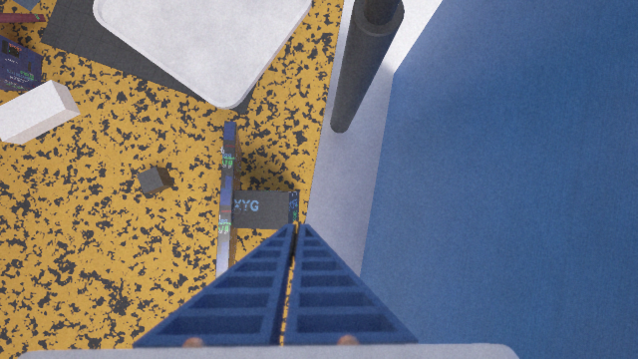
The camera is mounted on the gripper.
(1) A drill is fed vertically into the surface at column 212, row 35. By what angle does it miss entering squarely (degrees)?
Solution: 0 degrees.
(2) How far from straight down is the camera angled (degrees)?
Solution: 2 degrees.
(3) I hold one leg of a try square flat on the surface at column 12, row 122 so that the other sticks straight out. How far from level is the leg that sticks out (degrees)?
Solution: 90 degrees.
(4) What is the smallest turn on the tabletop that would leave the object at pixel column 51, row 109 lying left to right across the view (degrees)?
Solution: 28 degrees.
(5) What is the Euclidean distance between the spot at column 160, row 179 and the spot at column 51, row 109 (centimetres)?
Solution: 21.7 centimetres.
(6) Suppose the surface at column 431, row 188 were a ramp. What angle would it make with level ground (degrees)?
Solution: 90 degrees.
